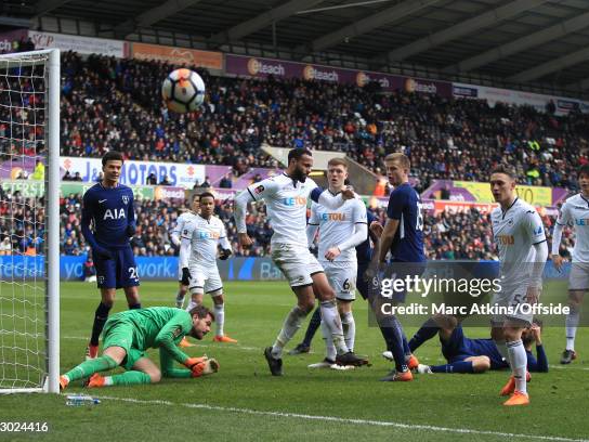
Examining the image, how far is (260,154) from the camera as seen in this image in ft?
143

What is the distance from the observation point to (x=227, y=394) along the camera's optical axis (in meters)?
8.59

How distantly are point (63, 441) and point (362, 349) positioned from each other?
297 inches

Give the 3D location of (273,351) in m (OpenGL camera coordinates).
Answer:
(-0.22, -1.33, -10.14)

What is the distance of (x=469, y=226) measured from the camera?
44425mm

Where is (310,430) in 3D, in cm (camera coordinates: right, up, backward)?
(11, -142, -675)

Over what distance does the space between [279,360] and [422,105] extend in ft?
149

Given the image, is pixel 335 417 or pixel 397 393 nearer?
pixel 335 417

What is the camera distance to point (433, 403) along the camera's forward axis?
321 inches

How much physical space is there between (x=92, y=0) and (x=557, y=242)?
3369cm

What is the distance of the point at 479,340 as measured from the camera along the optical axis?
10.8 metres

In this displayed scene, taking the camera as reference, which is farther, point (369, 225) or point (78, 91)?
point (78, 91)

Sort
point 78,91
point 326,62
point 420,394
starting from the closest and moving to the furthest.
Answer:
point 420,394, point 78,91, point 326,62

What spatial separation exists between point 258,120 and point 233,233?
9818 mm

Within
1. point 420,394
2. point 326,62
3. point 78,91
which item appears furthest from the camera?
point 326,62

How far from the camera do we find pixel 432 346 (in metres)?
14.0

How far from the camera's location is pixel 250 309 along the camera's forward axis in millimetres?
21469

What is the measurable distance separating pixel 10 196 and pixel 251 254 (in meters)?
14.6

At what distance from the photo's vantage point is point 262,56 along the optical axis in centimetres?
5047

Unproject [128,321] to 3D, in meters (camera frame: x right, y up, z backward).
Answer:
(-1.54, -0.93, -9.24)

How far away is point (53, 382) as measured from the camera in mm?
8342

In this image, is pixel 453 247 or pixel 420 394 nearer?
pixel 420 394

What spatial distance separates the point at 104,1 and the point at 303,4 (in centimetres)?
854
